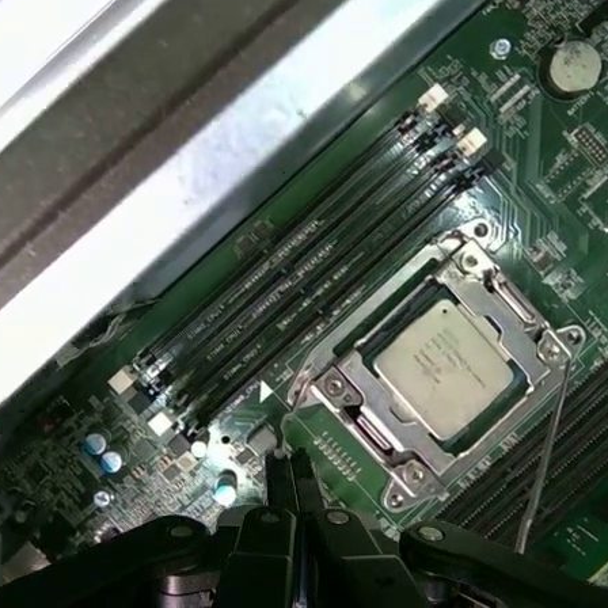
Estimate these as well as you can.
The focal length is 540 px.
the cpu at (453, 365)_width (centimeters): 4.3
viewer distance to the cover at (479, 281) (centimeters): 20.0
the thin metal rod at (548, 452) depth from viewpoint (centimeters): 19.9
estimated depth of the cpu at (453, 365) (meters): 0.199
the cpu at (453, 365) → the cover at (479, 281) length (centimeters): 3.3
